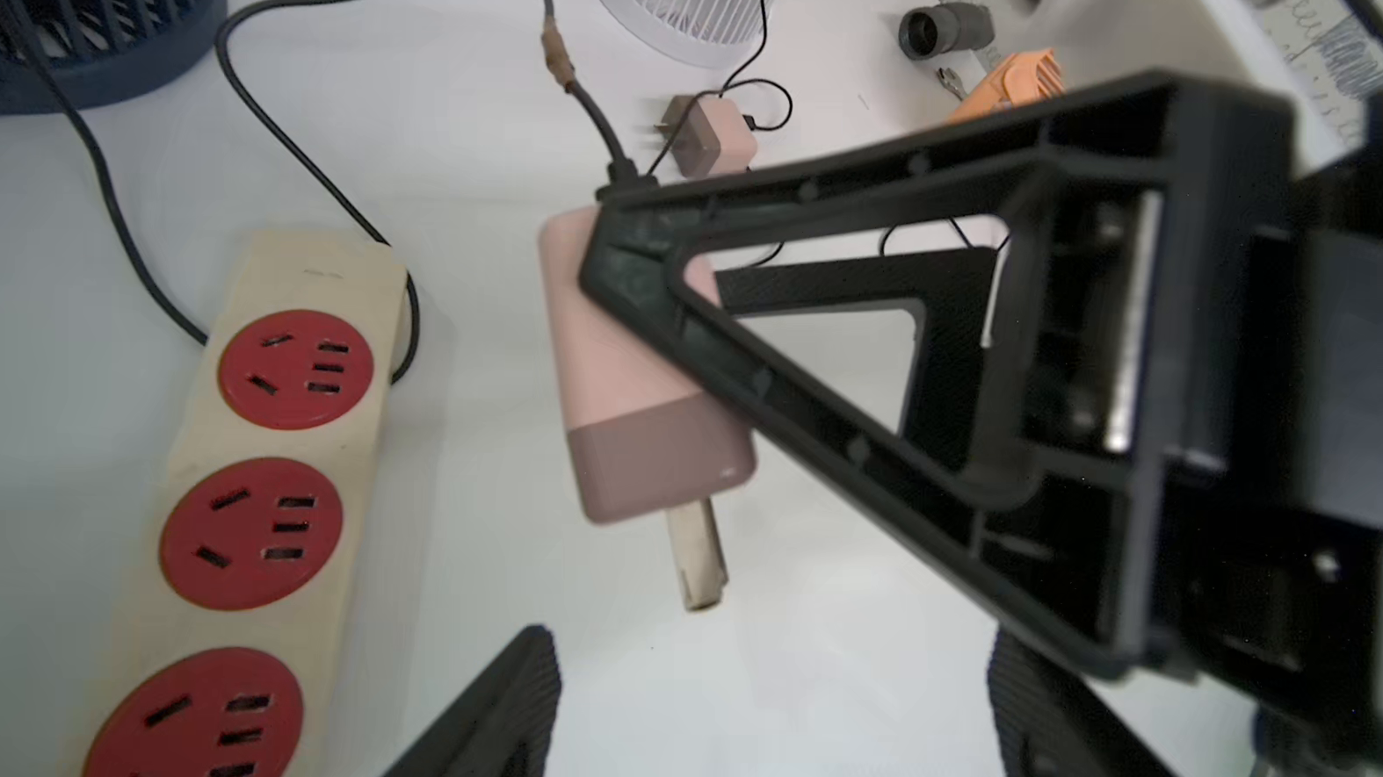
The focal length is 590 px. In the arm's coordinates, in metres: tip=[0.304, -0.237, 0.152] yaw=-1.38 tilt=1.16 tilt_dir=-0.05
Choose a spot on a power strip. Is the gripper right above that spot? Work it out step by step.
Power strip: pixel (191, 757)
Spot straight below the gripper: (571, 720)
Offset right in the image ≈ -0.089 m
Offset up in the image ≈ -0.011 m
Image right, in the arm's axes = (cos(yaw), sin(yaw)) = (cos(-1.38), sin(-1.38)) = (0.190, -0.982)
Image up, in the arm's axes = (-sin(yaw), cos(yaw)) = (0.982, 0.190)
Move = offset right × image right + offset up × image up = -0.089 × (0.190, -0.982) + (-0.011) × (0.982, 0.190) = (-0.028, 0.085) m
Target = tip + move = (0.304, -0.237) + (-0.028, 0.085) = (0.276, -0.152) m
Length of the move = √((-0.028)² + 0.085²) = 0.089 m
Lined up (within 0.02 m)? 0.089 ≥ 0.02, so no
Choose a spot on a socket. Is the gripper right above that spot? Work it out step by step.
Socket: pixel (250, 537)
Spot straight below the gripper: (571, 720)
Offset right in the image ≈ -0.096 m
Offset up in the image ≈ 0.033 m
Image right, in the arm's axes = (cos(yaw), sin(yaw)) = (cos(-1.38), sin(-1.38)) = (0.190, -0.982)
Image up, in the arm's axes = (-sin(yaw), cos(yaw)) = (0.982, 0.190)
Move = offset right × image right + offset up × image up = -0.096 × (0.190, -0.982) + 0.033 × (0.982, 0.190) = (0.014, 0.101) m
Target = tip + move = (0.304, -0.237) + (0.014, 0.101) = (0.318, -0.136) m
Length of the move = √(0.014² + 0.101²) = 0.102 m
Lined up (within 0.02 m)? 0.102 ≥ 0.02, so no
